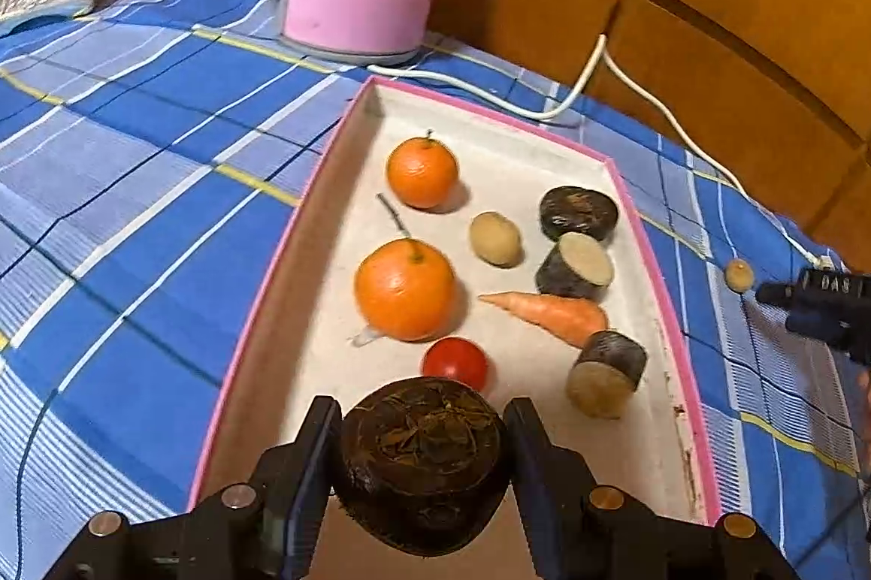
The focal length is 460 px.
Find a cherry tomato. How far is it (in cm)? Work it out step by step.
Pixel: (451, 357)
Edges: (426, 351), (488, 370)
Apparent span = √((488 - 426)² + (370 - 351)²) = 65 px
True span ≈ 2.4 cm
Distance = focal length × true span / apparent span = 460 × 2.4 / 65 = 17.0 cm
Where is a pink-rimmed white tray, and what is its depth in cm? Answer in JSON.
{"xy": [296, 351], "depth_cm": 17.5}
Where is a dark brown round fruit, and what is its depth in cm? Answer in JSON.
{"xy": [421, 476], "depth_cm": 9.2}
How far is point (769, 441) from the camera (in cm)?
21.7
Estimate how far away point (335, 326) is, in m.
0.189
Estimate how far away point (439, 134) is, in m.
0.314
